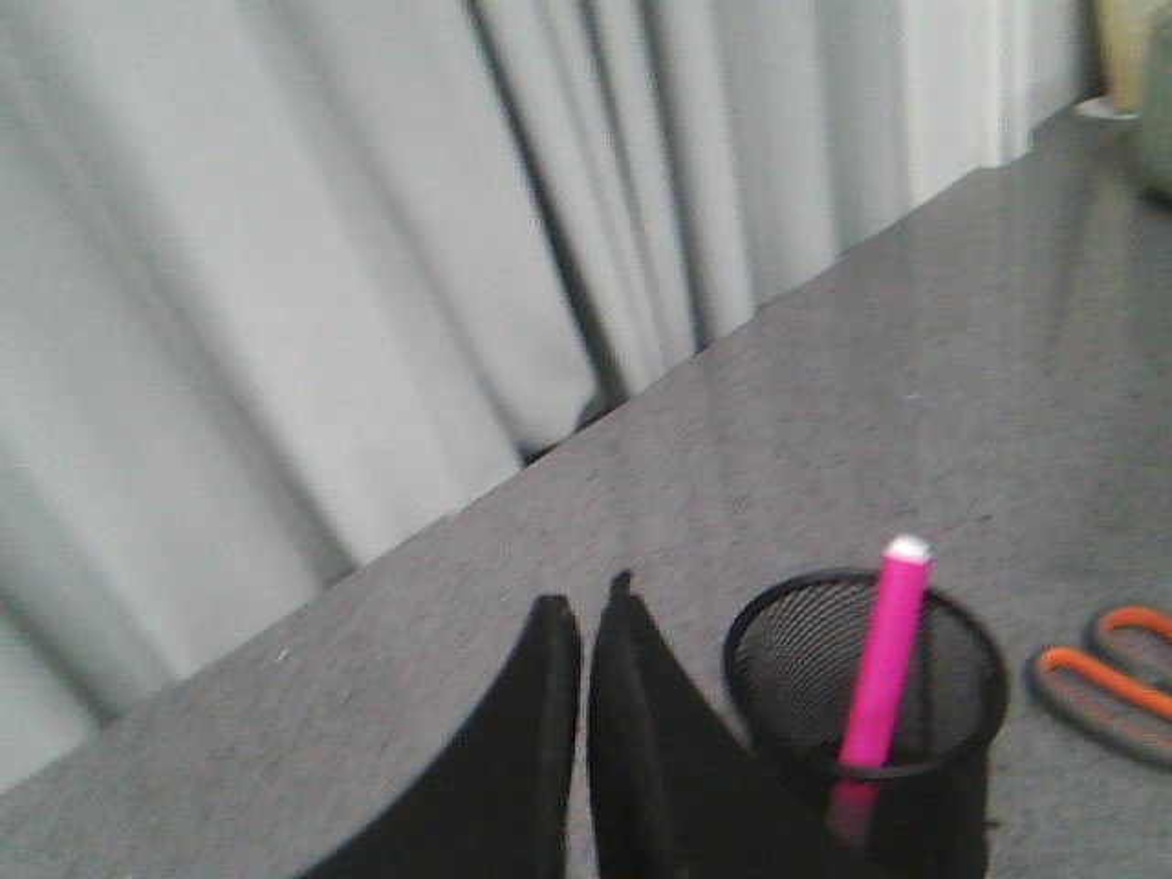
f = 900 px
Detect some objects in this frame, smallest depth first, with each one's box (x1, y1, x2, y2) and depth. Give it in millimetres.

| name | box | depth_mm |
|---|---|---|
| pink marker | [828, 535, 932, 848] | 307 |
| black mesh pen holder | [723, 570, 1007, 879] | 336 |
| orange and black scissors | [1027, 604, 1172, 771] | 374 |
| white curtain | [0, 0, 1038, 787] | 450 |

